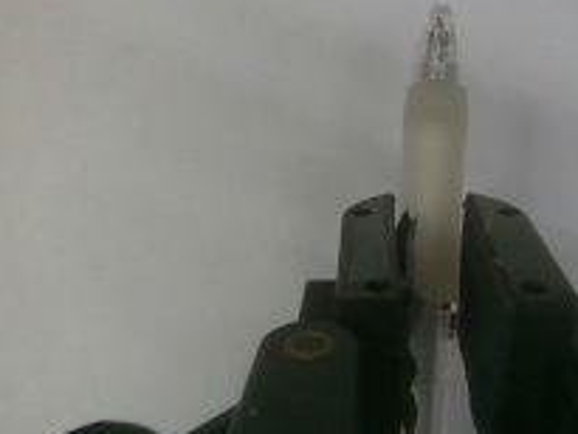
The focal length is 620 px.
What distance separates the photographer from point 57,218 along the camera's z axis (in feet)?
0.546

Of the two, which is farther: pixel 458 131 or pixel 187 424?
pixel 187 424

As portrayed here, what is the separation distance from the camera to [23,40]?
18.3 cm

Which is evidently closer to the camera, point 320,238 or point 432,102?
point 432,102

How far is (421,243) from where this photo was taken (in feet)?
0.300

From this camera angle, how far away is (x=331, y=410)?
0.060 meters

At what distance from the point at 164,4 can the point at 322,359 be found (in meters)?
0.141

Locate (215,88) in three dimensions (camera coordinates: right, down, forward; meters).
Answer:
(-0.019, -0.035, 0.170)

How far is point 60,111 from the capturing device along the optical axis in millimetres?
175

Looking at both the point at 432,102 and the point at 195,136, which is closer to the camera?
the point at 432,102

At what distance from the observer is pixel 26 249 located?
165mm

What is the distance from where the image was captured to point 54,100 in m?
0.176

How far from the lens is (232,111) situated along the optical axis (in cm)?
16.8

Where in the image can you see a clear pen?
(435,145)

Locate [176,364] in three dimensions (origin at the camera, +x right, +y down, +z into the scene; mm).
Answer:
(-26, 35, 151)

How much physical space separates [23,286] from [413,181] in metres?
0.112

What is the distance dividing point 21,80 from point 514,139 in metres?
0.135

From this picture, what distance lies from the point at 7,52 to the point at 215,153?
0.069 m
